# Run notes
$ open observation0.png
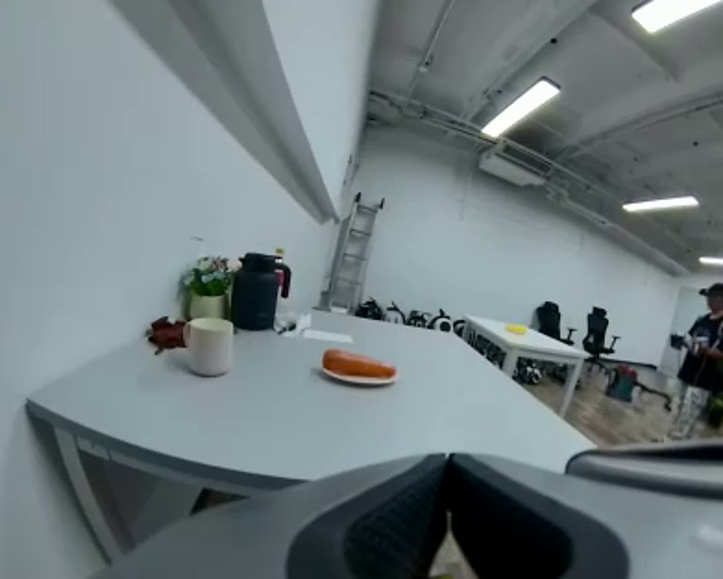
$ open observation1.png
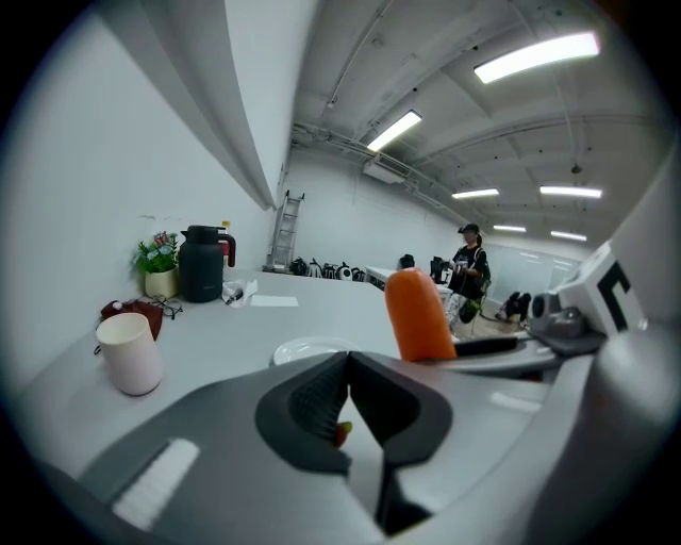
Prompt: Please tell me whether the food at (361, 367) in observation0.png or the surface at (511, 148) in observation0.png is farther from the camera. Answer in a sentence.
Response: The surface at (511, 148) in observation0.png is farther.

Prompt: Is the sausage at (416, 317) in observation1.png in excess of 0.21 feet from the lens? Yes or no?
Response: Yes

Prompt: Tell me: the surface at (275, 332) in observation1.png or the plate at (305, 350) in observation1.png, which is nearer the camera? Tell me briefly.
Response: the plate at (305, 350) in observation1.png

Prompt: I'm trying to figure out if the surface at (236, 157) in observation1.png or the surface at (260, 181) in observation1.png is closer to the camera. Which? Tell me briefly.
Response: The surface at (236, 157) in observation1.png.

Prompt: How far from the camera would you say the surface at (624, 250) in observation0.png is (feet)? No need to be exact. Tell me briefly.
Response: Depth: 13 feet.

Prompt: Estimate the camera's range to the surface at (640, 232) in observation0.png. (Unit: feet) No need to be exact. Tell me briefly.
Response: Approximately 12 feet.

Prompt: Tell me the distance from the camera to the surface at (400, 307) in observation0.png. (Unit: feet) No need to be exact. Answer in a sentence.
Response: It's roughly 13 feet from the lens.

